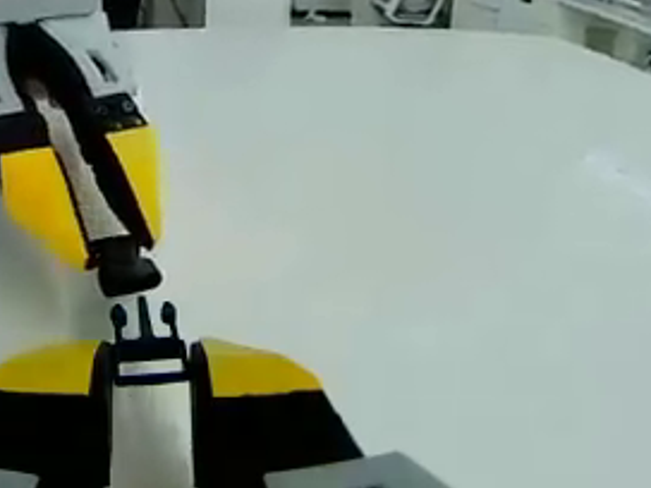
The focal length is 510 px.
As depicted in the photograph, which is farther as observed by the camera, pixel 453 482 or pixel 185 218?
pixel 185 218

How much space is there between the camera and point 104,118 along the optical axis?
183mm

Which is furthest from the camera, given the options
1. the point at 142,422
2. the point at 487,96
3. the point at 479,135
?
the point at 487,96

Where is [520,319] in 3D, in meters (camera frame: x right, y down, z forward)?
(0.088, 0.036, 0.210)

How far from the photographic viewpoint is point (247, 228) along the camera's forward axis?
23.8 centimetres

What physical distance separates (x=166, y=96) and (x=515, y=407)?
12.97 inches

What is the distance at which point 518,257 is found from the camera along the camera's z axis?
0.817ft

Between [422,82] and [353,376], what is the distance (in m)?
0.380

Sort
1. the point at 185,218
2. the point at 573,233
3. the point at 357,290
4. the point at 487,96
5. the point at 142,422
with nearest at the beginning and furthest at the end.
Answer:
the point at 142,422
the point at 357,290
the point at 185,218
the point at 573,233
the point at 487,96

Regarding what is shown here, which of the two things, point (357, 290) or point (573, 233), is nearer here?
point (357, 290)

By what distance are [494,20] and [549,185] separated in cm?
258.3

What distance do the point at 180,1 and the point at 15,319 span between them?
6.498ft

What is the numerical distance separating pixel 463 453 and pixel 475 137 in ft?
0.904

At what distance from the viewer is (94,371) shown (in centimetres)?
9.0

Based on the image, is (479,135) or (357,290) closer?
(357,290)

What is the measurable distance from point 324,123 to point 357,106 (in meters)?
0.052

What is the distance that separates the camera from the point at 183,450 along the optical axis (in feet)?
0.452

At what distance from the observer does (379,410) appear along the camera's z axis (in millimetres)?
164

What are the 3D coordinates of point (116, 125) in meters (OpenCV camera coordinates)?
(-0.083, -0.047, 0.184)

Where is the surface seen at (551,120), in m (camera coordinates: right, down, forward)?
(0.223, -0.098, 0.439)

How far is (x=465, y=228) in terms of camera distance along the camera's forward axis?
26.7cm

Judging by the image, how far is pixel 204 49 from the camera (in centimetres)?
50.2

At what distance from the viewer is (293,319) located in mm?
193
